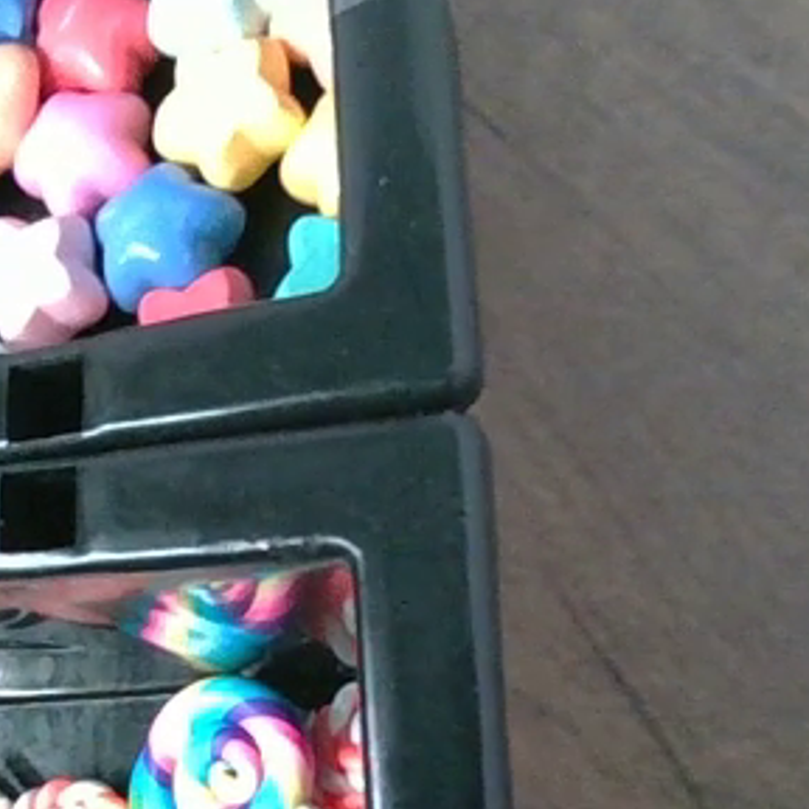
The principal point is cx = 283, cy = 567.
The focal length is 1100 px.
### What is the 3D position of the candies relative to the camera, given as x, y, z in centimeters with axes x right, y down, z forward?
(-4.0, -6.5, 17.0)

